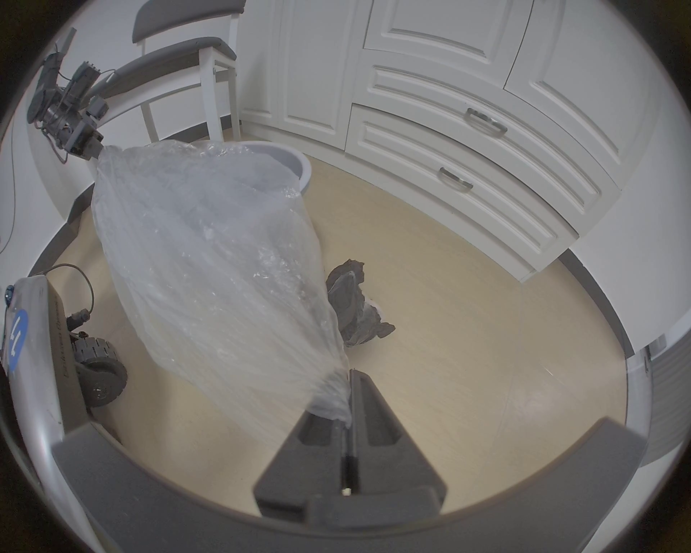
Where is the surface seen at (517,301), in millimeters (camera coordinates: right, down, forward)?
(547, 79, 461)

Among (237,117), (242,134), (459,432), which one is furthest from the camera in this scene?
(242,134)

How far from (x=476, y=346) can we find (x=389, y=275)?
0.267 metres

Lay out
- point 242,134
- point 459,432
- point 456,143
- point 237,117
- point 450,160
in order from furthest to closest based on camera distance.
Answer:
point 242,134 > point 237,117 > point 450,160 > point 456,143 > point 459,432

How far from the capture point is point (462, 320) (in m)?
0.395

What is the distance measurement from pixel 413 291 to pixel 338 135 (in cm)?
60.9

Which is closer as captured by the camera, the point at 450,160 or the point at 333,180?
the point at 450,160

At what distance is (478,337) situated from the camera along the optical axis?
14.79 inches

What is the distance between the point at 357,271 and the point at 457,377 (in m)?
0.313

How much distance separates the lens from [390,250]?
0.481 metres

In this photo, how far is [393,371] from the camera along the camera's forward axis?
31.5 centimetres

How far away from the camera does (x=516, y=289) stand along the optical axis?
0.490 m

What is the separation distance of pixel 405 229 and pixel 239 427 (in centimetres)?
61.0

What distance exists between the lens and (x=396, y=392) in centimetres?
29.3

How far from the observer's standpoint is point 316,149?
70.1 centimetres

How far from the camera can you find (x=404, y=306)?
394 millimetres

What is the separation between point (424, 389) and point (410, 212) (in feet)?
1.730

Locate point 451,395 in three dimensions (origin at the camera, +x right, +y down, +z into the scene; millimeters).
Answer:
(207, 231, 298)

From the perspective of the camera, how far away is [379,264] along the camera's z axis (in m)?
0.449

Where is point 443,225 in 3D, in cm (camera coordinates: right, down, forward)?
(34.2, -17.7, 59.2)

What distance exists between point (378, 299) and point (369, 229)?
0.709 ft

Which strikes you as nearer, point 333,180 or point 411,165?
point 411,165

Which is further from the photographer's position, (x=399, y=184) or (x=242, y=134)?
(x=242, y=134)
